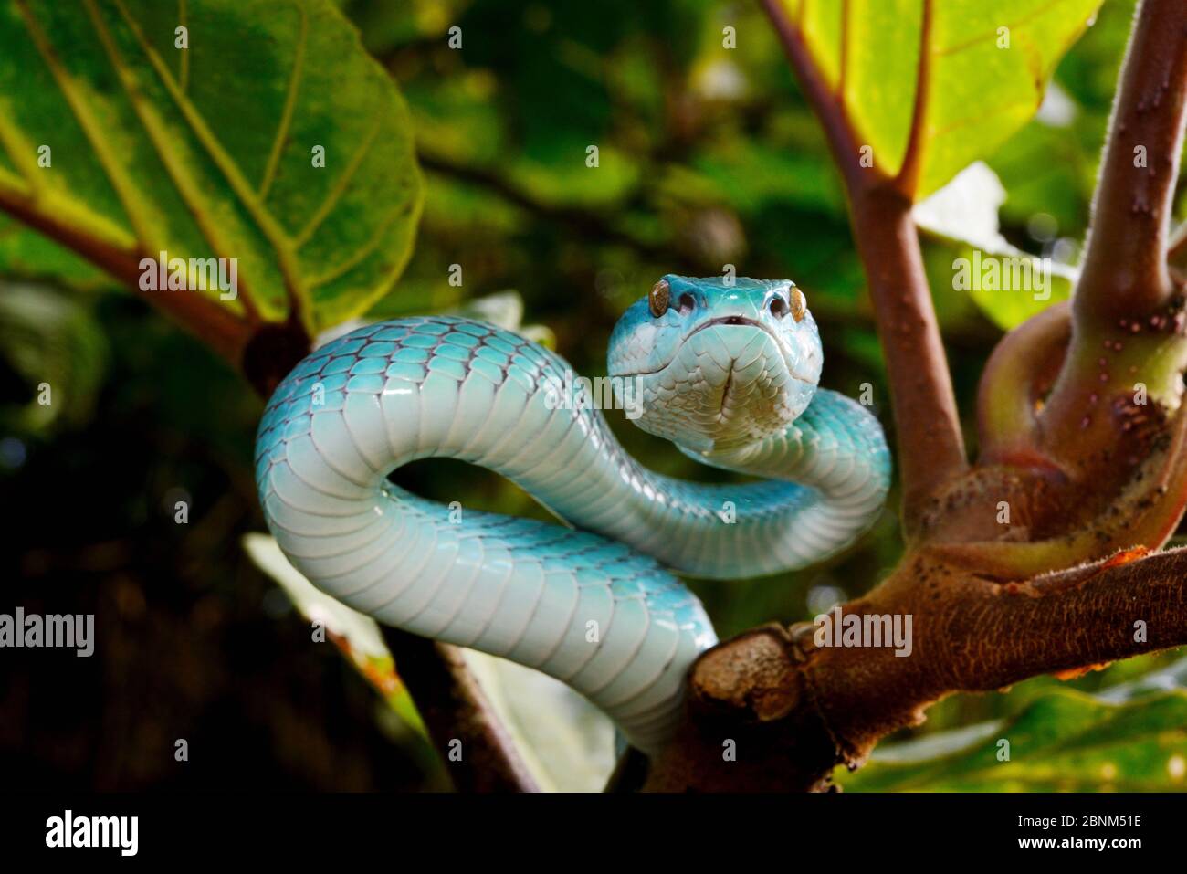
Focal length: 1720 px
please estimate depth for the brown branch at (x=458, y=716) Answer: It's about 10.9 inches away.
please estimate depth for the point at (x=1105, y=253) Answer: It's about 10.5 inches away.
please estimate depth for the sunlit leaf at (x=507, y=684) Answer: It's about 15.1 inches away.
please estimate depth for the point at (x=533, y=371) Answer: It's about 10.7 inches away.
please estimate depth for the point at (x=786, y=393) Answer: It's about 11.0 inches away.
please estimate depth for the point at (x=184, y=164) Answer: It's about 12.2 inches away.
